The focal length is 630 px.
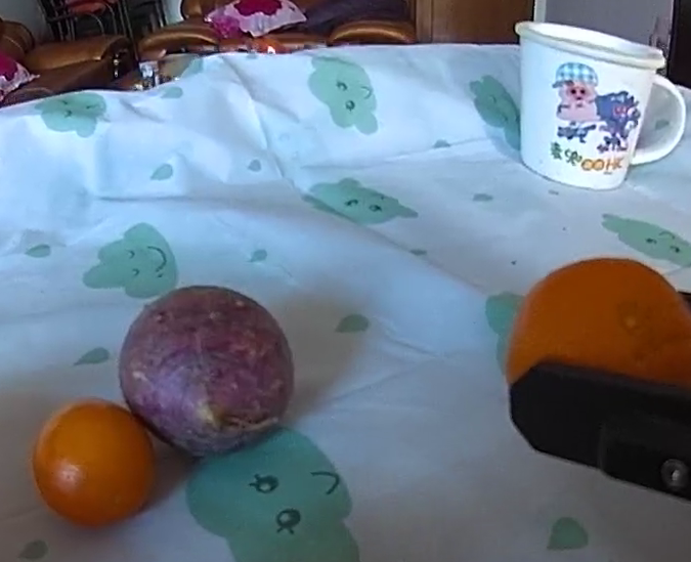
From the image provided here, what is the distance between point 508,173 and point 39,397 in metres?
0.31

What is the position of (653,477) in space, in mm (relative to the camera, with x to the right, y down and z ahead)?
(51, 29, 90)

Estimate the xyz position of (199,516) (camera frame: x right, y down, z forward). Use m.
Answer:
(-0.041, 0.065, 0.161)

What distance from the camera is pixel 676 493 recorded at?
3.41 inches

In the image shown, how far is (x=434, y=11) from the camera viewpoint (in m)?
4.12

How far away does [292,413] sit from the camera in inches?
7.85

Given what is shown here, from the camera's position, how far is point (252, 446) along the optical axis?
0.610ft

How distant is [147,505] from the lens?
16.4 centimetres

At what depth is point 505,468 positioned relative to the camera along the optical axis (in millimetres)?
180

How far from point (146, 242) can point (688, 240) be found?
0.30 m

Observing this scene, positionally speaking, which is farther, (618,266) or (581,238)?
(581,238)

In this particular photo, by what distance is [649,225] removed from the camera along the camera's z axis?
13.61 inches

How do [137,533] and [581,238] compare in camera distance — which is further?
[581,238]

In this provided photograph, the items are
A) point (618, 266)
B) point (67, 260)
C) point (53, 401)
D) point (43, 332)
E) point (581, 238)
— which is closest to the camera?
point (618, 266)

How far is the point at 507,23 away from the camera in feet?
13.55

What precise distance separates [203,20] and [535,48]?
3.63m

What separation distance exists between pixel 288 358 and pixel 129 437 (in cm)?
5.1

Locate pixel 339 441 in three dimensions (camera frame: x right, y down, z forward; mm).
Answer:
(-2, 49, 188)

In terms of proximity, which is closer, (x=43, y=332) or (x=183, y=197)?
(x=43, y=332)

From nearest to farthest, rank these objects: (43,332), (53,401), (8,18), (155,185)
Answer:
(53,401) < (43,332) < (155,185) < (8,18)

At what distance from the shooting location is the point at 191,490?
0.17 m

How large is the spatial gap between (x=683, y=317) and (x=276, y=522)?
117 mm

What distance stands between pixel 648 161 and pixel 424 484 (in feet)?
1.11
